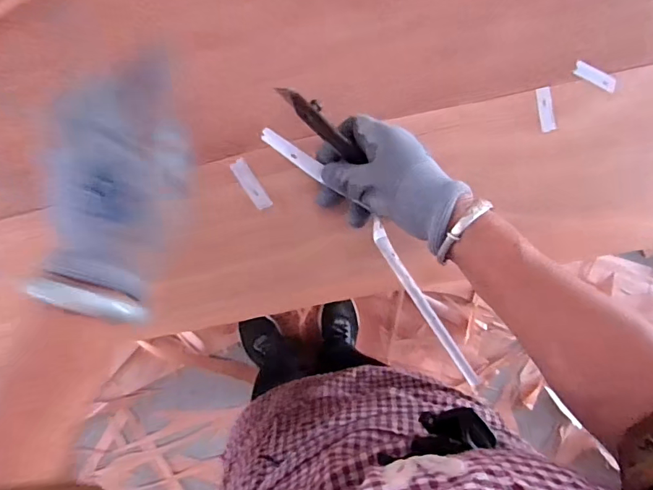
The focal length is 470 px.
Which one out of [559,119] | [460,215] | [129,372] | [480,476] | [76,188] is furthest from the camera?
[129,372]

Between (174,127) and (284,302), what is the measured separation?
187 millimetres

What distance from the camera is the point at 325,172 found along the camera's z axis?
388mm

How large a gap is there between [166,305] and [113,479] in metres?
0.978

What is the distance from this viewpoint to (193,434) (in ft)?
3.886

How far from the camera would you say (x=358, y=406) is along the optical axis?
511 millimetres

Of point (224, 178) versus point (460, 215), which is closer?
point (460, 215)

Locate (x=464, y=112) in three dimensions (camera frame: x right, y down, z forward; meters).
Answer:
(0.127, -0.122, 0.426)

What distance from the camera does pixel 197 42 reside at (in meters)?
0.388

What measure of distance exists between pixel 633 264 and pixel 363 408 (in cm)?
115.2

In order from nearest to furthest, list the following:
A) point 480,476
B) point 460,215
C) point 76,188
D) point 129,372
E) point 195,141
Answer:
point 480,476, point 76,188, point 460,215, point 195,141, point 129,372

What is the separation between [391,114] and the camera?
41.6cm

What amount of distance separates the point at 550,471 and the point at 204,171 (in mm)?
320

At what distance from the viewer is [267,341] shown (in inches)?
45.29

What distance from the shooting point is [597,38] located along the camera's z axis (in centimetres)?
42.3

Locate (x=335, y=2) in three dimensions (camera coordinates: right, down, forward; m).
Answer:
(0.008, -0.211, 0.407)

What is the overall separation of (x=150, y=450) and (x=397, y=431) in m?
0.961

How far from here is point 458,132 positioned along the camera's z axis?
427mm

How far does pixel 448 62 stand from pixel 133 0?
26.5 cm

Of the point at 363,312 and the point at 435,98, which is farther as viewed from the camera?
the point at 363,312

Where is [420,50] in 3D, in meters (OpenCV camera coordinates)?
(0.083, -0.172, 0.411)

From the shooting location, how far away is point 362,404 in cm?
51.4
